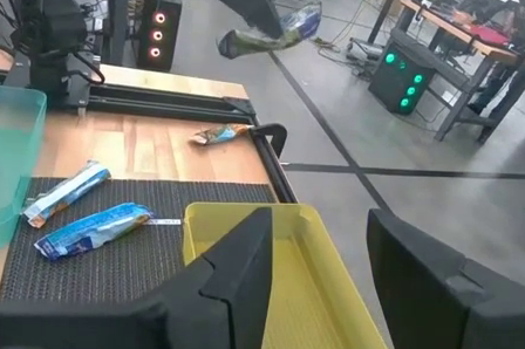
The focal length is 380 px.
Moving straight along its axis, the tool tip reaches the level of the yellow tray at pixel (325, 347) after 248 mm.
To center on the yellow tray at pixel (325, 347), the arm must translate right.
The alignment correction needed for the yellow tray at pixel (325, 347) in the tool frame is 37 mm right and 298 mm down.
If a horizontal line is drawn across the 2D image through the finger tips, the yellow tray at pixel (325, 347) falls below it.
